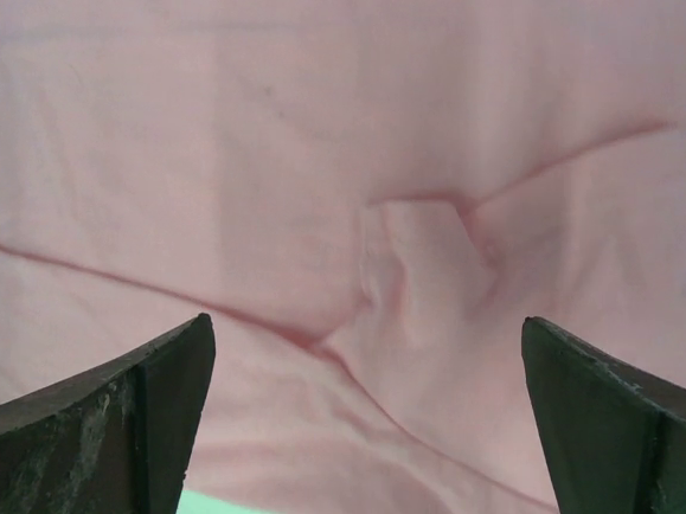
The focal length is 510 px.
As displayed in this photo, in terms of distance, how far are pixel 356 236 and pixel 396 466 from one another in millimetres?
108

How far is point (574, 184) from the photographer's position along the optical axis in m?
0.198

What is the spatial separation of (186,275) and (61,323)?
88 mm

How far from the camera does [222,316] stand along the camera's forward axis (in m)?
0.259

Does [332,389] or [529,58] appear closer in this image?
[529,58]

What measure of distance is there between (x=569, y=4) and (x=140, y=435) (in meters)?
0.206

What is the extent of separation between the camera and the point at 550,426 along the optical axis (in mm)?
122

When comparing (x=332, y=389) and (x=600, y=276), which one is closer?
(x=600, y=276)

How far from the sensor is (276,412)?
0.831ft

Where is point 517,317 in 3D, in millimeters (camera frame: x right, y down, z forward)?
(73, 26, 210)

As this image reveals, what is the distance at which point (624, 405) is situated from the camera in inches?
3.35

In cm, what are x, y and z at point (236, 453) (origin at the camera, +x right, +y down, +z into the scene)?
(-5.3, 9.9, 26.3)

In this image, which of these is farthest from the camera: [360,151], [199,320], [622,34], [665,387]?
[360,151]

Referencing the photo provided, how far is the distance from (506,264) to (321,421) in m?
0.114

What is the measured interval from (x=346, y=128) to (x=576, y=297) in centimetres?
12.2

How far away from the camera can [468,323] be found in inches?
8.56

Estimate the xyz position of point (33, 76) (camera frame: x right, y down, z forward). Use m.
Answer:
(-0.167, -0.098, 0.287)

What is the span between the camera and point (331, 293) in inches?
9.39

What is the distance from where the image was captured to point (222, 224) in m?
0.255

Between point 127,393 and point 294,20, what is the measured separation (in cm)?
18.9

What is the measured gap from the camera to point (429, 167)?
0.218 metres

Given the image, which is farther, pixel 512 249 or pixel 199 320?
pixel 512 249

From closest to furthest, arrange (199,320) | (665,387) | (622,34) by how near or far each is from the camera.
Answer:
(665,387)
(199,320)
(622,34)
